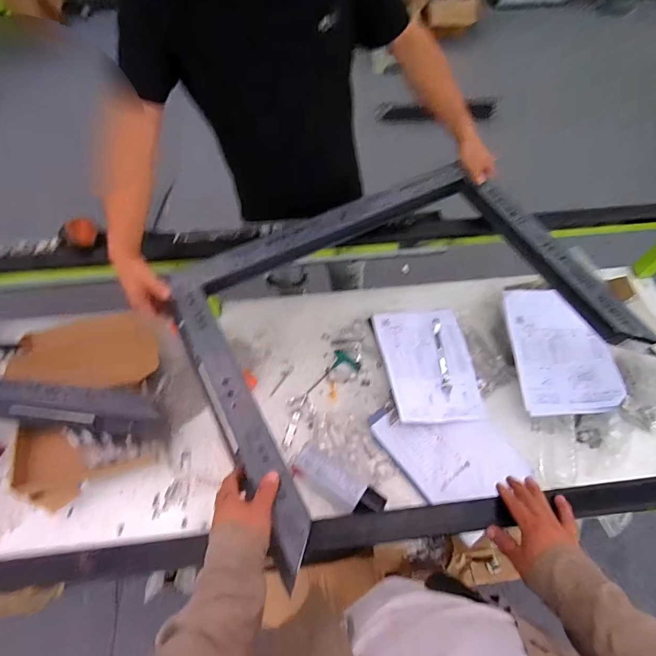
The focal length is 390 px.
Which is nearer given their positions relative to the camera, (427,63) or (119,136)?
(119,136)

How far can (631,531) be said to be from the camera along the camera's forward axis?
1.324 meters

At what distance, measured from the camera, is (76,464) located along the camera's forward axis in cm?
78.1

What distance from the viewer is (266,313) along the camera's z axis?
1.024 metres

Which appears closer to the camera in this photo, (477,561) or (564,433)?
(564,433)

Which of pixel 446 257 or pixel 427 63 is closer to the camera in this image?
pixel 427 63

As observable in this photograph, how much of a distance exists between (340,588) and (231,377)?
76.7 centimetres

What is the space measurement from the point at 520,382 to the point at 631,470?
283mm

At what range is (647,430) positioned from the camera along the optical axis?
86.8 cm

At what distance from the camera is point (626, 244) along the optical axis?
57.25 inches

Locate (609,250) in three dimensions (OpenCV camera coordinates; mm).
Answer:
(1128, -309, 1540)

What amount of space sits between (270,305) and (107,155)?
489 mm

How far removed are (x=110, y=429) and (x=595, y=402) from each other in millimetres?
1011

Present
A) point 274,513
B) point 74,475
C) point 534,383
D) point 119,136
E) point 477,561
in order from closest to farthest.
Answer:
point 274,513
point 119,136
point 74,475
point 534,383
point 477,561

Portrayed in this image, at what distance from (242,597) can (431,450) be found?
52.3 centimetres

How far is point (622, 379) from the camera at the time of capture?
32.48 inches

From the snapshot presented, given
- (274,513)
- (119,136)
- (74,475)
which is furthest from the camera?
(74,475)

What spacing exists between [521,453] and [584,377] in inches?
8.63

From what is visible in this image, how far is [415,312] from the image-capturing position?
992mm

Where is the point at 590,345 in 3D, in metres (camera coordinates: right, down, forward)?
(0.600, 0.041, 0.875)

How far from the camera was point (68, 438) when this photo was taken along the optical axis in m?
0.784

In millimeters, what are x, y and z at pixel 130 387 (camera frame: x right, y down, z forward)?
(-412, 124, 827)

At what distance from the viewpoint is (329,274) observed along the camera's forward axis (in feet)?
4.677
